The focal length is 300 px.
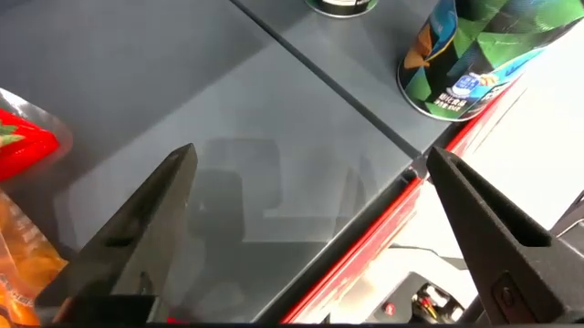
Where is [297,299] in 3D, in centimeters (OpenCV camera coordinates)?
(0.4, 7.2, 16.7)

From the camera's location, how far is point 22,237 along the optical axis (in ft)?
0.433

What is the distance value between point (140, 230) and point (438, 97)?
0.593ft

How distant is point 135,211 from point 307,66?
0.170 meters

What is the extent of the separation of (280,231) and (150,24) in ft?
0.611

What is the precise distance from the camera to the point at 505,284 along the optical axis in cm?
8.5

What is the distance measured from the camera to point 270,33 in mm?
232

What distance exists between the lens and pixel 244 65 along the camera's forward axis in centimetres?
21.8

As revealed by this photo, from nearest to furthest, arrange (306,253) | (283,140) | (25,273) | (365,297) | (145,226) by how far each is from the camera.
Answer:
(145,226) < (25,273) < (306,253) < (283,140) < (365,297)

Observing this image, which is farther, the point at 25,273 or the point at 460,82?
the point at 460,82

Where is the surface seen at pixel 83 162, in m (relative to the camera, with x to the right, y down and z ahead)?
(-0.128, -0.004, 0.185)

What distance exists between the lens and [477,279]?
3.80 inches

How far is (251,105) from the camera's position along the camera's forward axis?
20.6cm

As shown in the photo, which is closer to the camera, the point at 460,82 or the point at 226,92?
the point at 460,82

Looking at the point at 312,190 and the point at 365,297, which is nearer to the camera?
the point at 312,190

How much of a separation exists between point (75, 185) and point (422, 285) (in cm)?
96.8

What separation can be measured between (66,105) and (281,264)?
17.6 cm

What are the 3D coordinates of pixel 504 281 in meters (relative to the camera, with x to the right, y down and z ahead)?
(0.061, 0.032, 0.086)

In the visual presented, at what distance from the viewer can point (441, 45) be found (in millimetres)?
164

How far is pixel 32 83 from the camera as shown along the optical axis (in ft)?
0.666

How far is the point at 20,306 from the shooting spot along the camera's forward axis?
11.3 cm

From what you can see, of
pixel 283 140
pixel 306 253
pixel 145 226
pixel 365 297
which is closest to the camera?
pixel 145 226

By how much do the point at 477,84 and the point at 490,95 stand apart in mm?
18
